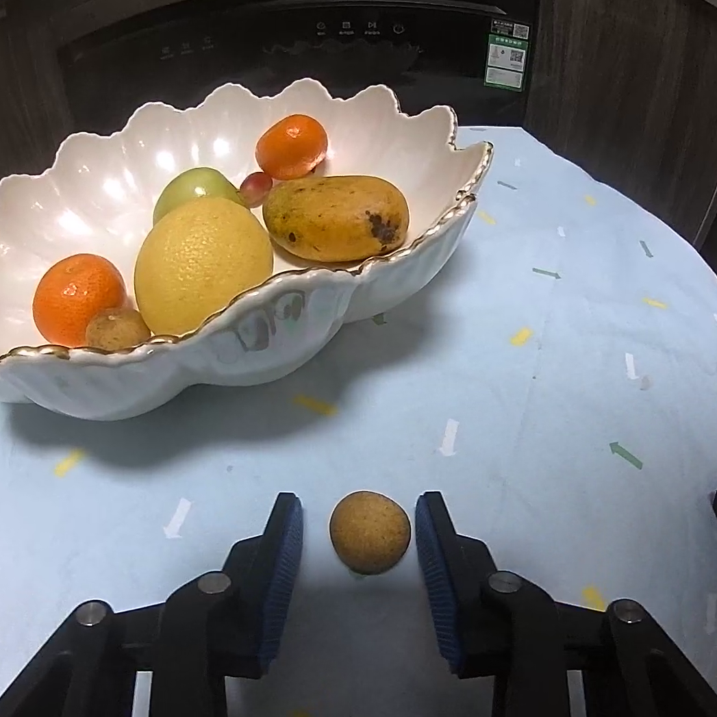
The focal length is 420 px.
From where the picture was taken, the brown fruit is about 0.11 m away.
